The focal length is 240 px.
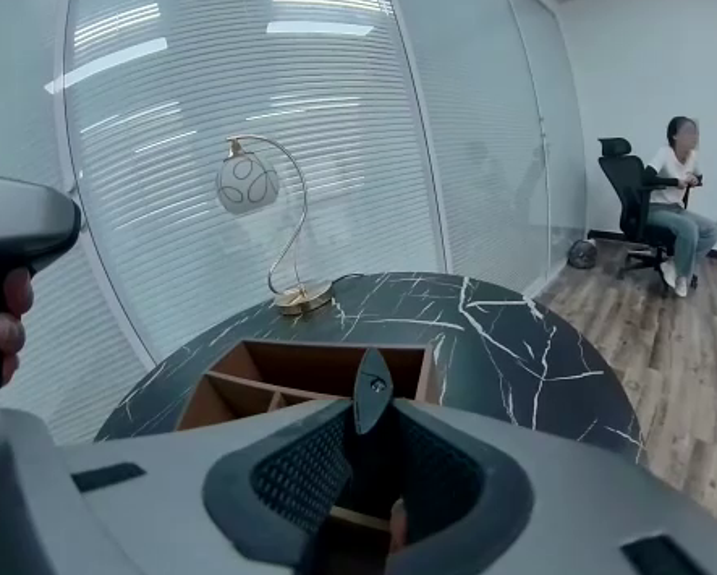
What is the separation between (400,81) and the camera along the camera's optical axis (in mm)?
695

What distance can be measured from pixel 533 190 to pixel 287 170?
1409mm

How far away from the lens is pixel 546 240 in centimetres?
141.1

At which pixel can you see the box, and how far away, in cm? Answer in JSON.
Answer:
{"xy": [248, 384], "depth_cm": 16.7}

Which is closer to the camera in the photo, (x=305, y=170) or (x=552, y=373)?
(x=552, y=373)

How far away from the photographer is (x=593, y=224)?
73.42 inches

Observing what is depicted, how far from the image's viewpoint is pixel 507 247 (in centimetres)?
117.3

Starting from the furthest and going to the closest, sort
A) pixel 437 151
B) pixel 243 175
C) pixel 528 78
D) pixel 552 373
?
1. pixel 528 78
2. pixel 437 151
3. pixel 243 175
4. pixel 552 373

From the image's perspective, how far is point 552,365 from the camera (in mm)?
228

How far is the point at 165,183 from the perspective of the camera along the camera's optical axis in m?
0.500

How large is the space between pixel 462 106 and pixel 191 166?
3.364ft

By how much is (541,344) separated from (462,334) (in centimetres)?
10.9

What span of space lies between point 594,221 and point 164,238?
328.4 cm

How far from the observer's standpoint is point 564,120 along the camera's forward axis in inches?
50.68

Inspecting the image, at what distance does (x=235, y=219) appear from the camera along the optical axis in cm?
60.5

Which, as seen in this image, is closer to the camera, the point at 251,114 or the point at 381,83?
the point at 251,114

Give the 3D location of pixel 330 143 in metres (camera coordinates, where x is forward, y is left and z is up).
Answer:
(0.662, 0.087, 0.430)

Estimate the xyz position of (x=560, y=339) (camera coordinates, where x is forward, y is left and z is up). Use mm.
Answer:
(255, -262, -71)
